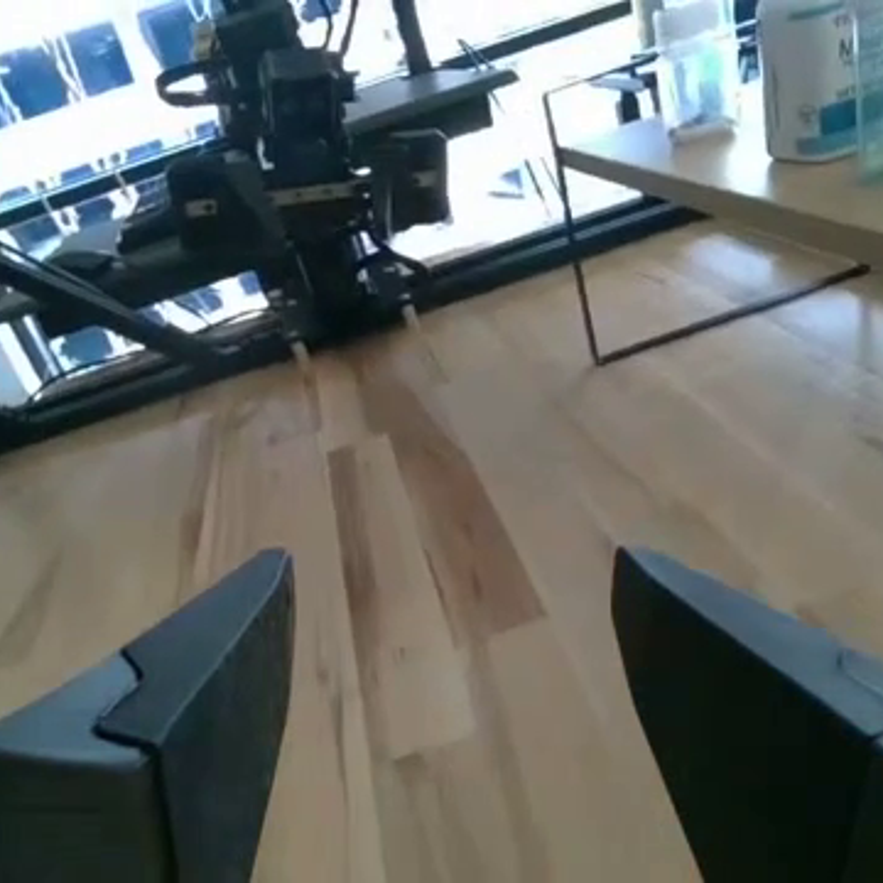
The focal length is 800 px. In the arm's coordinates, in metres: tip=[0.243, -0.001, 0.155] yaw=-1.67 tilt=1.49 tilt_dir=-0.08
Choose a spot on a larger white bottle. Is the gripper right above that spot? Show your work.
Larger white bottle: at (820, 126)
Spot straight below the gripper: below the picture
Error right in the picture: about 0.157 m
Error up in the picture: about 0.229 m
Picture right, in the arm's axes = (cos(yaw), sin(yaw)) = (cos(-1.67), sin(-1.67)) = (-0.099, -0.995)
Picture up, in the arm's axes = (-sin(yaw), cos(yaw)) = (0.995, -0.099)
Move = error right * picture right + error up * picture up = 0.157 * (-0.099, -0.995) + 0.229 * (0.995, -0.099) = (0.212, -0.179) m
Target = tip + move = (0.243, -0.001) + (0.212, -0.179) = (0.455, -0.180) m
Length of the move = sqrt(0.212^2 + (-0.179)^2) = 0.277 m
Lined up (within 0.02 m)? 0.277 >= 0.02, so no
